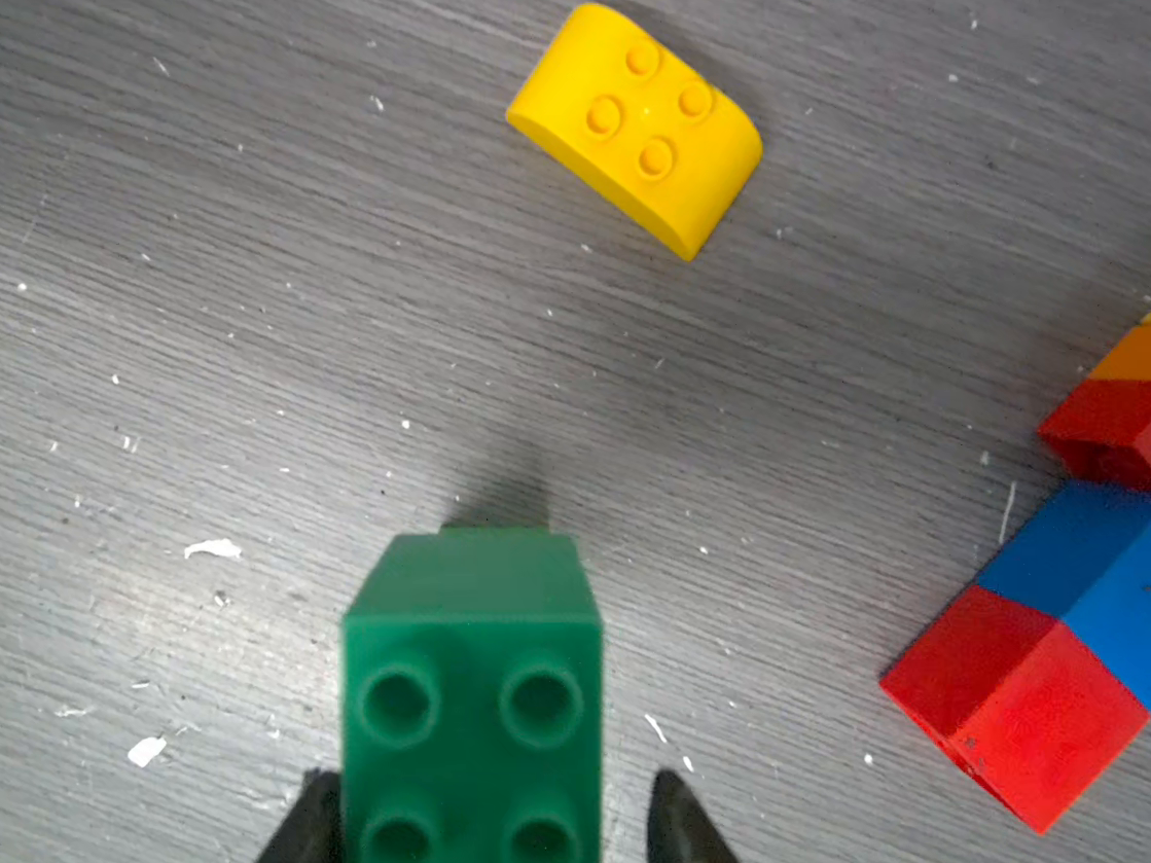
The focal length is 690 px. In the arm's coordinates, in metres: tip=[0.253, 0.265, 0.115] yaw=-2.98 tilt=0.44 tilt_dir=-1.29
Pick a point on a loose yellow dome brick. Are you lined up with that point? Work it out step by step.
Loose yellow dome brick: at (634, 128)
Going straight down, the gripper lands at: (515, 803)
Offset right in the picture ≈ 0.024 m
Offset up in the picture ≈ 0.114 m
Picture right, in the arm's axes = (cos(yaw), sin(yaw)) = (cos(-2.98), sin(-2.98)) = (-0.987, -0.161)
Picture up, in the arm's axes = (-sin(yaw), cos(yaw)) = (0.161, -0.987)
Move = offset right × picture right + offset up × picture up = 0.024 × (-0.987, -0.161) + 0.114 × (0.161, -0.987) = (-0.005, -0.116) m
Target = tip + move = (0.253, 0.265) + (-0.005, -0.116) = (0.248, 0.149) m
Distance to move = √((-0.005)² + (-0.116)²) = 0.116 m
Lined up (within 0.02 m)? 0.116 ≥ 0.02, so no
